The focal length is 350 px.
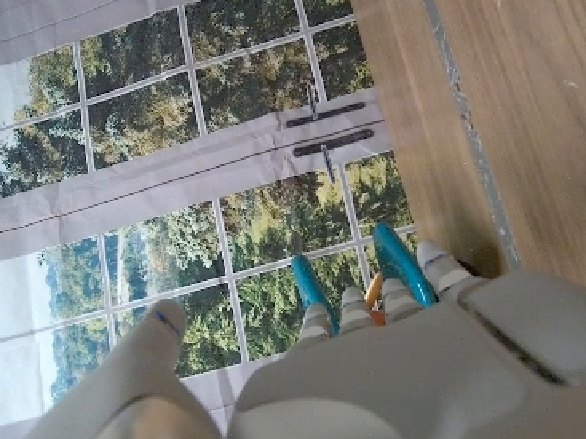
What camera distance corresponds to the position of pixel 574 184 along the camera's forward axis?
0.167 meters

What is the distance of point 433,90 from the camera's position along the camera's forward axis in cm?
32.1

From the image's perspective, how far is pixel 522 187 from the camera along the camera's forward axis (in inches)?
8.34

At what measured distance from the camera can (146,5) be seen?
0.653 m

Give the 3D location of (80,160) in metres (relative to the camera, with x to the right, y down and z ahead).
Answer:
(-0.355, -0.089, 0.610)

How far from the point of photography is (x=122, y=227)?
1.885 ft

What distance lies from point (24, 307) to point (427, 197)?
24.42 inches

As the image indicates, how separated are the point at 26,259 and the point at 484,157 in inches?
26.21

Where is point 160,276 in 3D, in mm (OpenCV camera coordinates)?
(-204, 83, 549)

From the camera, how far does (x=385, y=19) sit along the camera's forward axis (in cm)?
41.7

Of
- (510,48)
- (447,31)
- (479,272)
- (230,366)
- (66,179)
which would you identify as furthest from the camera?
(66,179)

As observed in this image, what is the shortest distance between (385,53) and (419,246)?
0.227 meters

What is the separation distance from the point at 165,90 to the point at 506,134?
0.545 m

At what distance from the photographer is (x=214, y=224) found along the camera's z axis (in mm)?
552

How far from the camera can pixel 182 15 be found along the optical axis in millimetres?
638

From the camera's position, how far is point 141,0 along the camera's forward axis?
0.657m

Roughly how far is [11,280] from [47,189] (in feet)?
0.476

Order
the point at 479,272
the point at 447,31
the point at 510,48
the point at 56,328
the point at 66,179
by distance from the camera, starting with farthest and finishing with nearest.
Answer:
the point at 66,179, the point at 56,328, the point at 479,272, the point at 447,31, the point at 510,48

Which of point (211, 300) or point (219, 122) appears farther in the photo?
point (219, 122)

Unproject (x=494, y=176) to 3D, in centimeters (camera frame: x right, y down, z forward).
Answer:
(13.9, -2.7, 24.4)

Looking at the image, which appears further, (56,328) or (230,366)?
(56,328)

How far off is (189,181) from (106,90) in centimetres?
22.3

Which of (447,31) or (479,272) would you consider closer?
(447,31)
